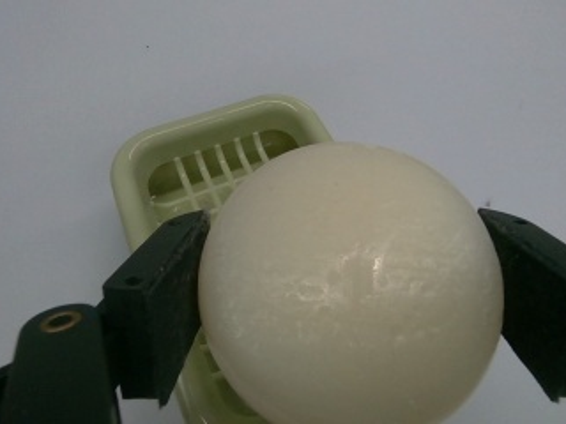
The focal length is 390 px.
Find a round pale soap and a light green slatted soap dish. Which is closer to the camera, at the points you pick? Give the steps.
Round pale soap: pixel (351, 283), depth ≈ 6.9 cm
Light green slatted soap dish: pixel (181, 165), depth ≈ 15.8 cm
Comparison: 6.9 < 15.8
Closer to the camera: round pale soap
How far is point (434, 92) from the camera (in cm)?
21.6
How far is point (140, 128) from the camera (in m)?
0.188
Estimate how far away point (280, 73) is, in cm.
21.2
